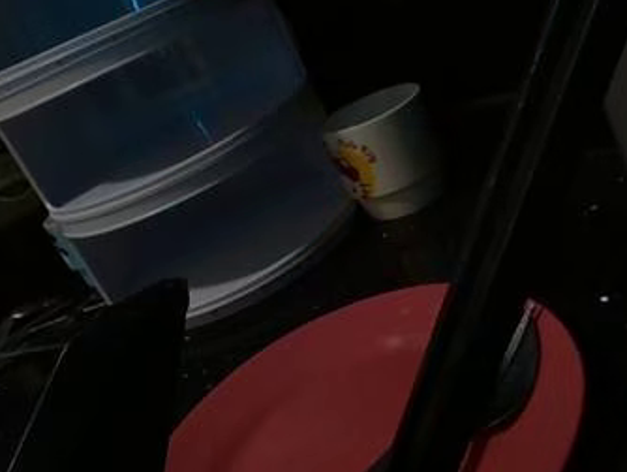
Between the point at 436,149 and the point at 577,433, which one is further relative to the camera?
the point at 436,149

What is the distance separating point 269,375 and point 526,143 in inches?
13.49

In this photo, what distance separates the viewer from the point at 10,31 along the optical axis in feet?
1.763

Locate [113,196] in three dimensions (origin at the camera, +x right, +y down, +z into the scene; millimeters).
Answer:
(-135, -28, 517)

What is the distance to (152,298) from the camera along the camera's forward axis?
0.320 feet

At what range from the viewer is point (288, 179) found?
0.563 meters

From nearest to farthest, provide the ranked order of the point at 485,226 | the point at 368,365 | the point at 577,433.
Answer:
the point at 485,226 < the point at 577,433 < the point at 368,365

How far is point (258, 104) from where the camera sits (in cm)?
57.0

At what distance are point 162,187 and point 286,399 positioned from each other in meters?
0.176

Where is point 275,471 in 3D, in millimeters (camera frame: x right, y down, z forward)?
(-18, 112, 371)

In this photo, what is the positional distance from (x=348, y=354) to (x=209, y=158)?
17.3cm

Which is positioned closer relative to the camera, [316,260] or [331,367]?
[331,367]

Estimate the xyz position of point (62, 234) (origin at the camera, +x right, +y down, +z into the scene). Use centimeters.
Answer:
(-17.7, -0.2, 54.3)

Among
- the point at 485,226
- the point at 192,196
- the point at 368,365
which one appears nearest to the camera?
the point at 485,226

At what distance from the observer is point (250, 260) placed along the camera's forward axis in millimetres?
551

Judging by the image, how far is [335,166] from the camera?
59.3cm

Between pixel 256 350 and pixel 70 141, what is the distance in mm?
193

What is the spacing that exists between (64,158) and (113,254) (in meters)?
0.076

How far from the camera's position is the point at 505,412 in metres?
0.321

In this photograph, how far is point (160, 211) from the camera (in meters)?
0.511

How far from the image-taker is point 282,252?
555 millimetres

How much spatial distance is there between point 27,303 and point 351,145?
0.442 m

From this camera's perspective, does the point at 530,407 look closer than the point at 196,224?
Yes
